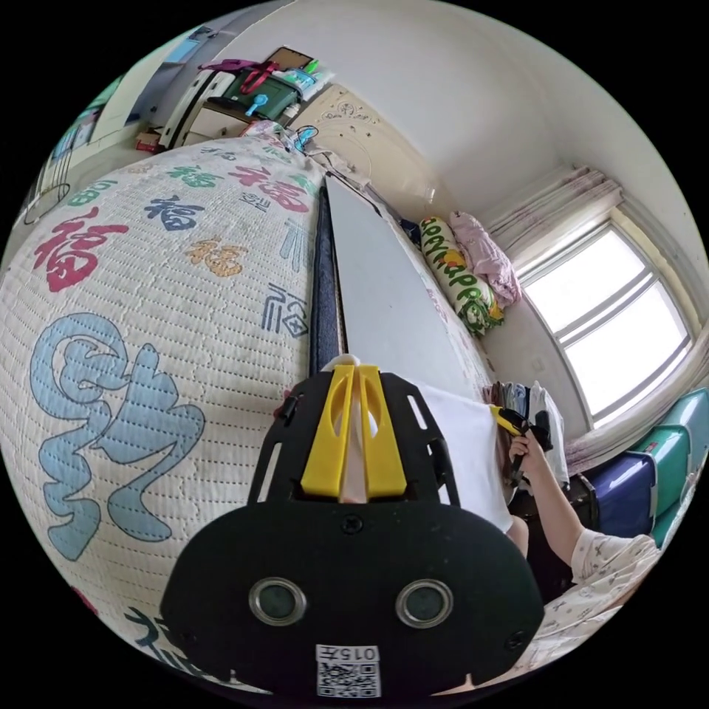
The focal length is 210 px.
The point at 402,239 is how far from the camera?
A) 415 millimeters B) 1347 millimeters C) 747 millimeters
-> B
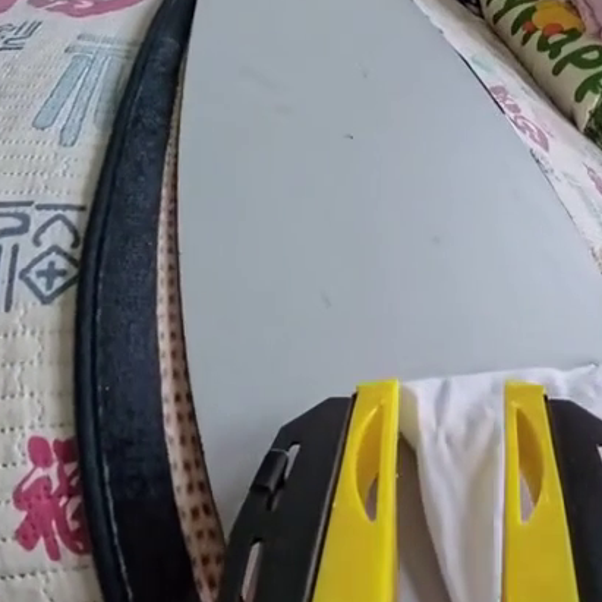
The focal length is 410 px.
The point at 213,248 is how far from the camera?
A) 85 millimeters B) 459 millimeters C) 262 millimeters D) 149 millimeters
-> C
